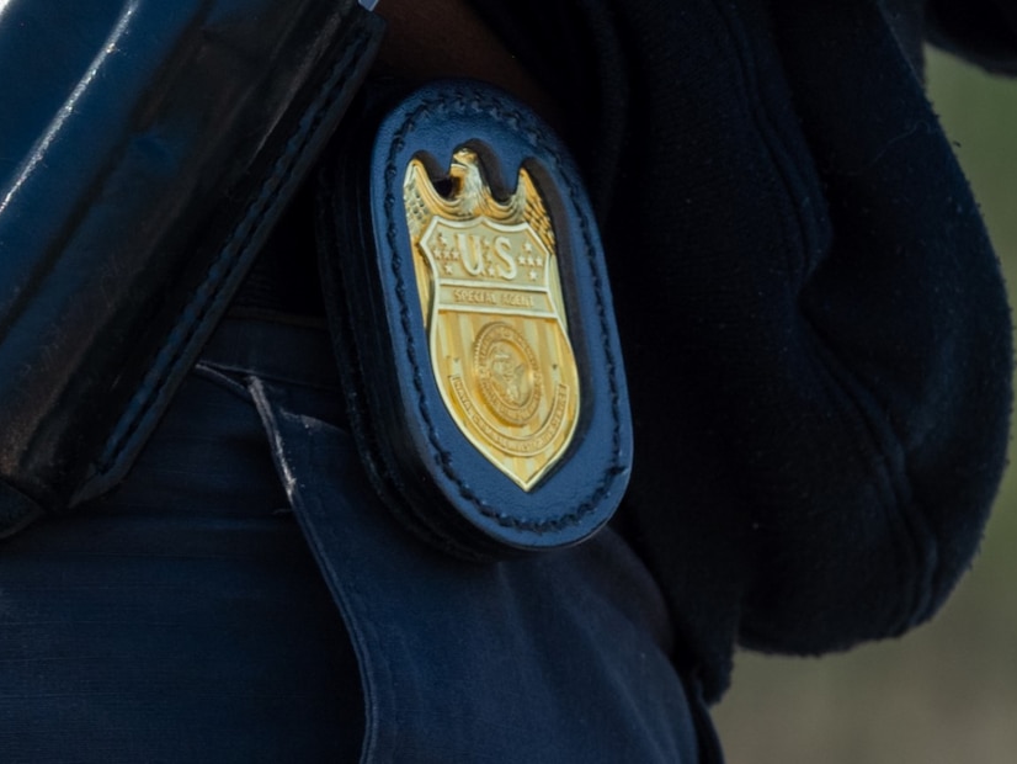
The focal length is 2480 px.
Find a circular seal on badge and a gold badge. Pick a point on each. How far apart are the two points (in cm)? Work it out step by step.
Circular seal on badge: at (507, 373), depth: about 51.9 cm
Gold badge: at (494, 317), depth: about 52.1 cm
Difference in the image plane: about 1.2 cm
Depth difference = 52.1 - 51.9 = 0.2 cm
Total distance = sqrt(difference in the image plane^2 + depth difference^2) = sqrt(1.2^2 + 0.2^2) = 1.2 cm
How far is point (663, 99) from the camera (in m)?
0.546
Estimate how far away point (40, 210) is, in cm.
48.1
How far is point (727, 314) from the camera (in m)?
0.561
